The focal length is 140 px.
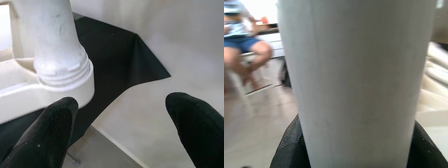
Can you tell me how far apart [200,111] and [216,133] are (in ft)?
0.04

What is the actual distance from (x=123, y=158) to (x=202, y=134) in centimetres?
91.9

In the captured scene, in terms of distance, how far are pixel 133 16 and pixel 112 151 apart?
816 mm

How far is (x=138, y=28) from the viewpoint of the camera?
327 millimetres

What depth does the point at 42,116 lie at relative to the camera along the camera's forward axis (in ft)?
0.23

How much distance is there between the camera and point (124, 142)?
2.653ft

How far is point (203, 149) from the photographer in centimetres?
6.7

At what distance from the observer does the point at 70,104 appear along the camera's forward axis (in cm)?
9.0

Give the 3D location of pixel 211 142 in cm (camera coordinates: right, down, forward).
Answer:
(4.4, 2.6, 6.3)

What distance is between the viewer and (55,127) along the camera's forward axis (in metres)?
0.07

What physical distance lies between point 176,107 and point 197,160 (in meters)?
0.03

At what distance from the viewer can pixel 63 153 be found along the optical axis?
7.0 centimetres

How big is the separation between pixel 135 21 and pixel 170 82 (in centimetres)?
16.3

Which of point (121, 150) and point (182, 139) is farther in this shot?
point (121, 150)

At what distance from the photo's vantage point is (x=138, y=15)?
1.019 ft

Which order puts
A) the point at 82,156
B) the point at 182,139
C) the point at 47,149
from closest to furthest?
1. the point at 47,149
2. the point at 182,139
3. the point at 82,156

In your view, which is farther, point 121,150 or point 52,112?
point 121,150

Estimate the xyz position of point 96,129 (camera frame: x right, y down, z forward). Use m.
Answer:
(-0.115, 0.306, 0.957)

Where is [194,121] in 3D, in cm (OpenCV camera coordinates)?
(4.2, 2.0, 7.4)

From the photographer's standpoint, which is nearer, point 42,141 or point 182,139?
point 42,141

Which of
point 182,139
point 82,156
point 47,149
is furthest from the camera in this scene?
point 82,156

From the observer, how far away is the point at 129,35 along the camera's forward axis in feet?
1.14

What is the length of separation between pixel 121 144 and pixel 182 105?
815mm
